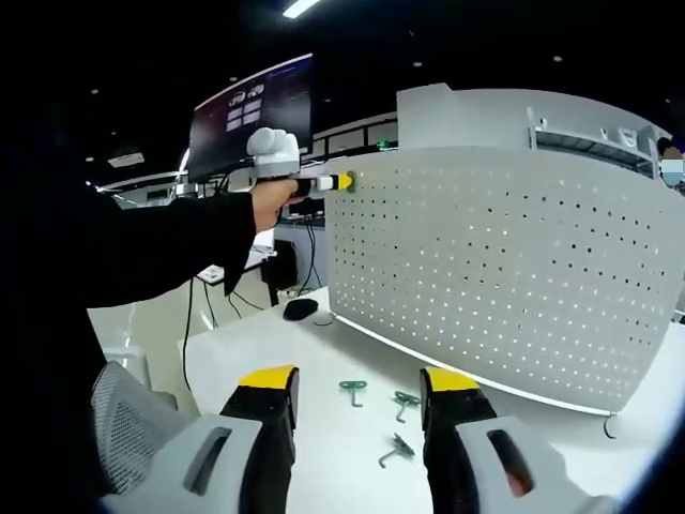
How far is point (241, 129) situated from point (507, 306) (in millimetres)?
848

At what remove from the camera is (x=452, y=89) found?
7.009 feet

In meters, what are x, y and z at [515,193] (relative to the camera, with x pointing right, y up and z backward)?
(0.206, 0.090, -0.230)

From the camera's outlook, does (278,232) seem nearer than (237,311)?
No

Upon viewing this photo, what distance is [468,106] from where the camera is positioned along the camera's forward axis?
2073mm

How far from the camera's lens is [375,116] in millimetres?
3422

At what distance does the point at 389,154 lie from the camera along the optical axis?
0.350m

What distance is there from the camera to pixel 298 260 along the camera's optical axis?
8.779 ft

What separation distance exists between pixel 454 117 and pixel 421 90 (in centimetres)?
63.6

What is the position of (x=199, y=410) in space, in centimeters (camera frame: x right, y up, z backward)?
(-25.3, -23.9, -24.0)

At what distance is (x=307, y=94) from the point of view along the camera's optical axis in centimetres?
50.2

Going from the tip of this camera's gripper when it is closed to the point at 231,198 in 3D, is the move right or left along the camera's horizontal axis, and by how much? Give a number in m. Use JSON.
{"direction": "left", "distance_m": 0.176}

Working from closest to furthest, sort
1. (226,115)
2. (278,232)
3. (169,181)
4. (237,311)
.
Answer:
(226,115), (237,311), (278,232), (169,181)

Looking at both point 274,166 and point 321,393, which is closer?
point 274,166

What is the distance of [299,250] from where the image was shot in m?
2.622

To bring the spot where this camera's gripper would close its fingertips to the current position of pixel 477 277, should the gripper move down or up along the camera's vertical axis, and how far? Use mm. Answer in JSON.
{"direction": "up", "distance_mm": 33}

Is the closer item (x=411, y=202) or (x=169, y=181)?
(x=411, y=202)

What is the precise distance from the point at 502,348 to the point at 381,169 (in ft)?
1.174

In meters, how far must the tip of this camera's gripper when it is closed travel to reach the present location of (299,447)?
0.224

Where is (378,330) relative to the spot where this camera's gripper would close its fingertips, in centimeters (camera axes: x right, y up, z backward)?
(3.5, -8.8, -33.5)

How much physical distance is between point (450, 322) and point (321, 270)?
7.447ft

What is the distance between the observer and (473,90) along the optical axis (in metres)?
1.947

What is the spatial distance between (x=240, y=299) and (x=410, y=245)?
251.1 cm

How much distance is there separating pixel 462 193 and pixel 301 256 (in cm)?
248.1

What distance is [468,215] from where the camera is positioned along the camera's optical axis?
286 mm

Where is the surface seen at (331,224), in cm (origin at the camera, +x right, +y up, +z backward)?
(-5.5, 8.5, -49.3)

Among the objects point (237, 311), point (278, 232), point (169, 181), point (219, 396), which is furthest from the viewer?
point (169, 181)
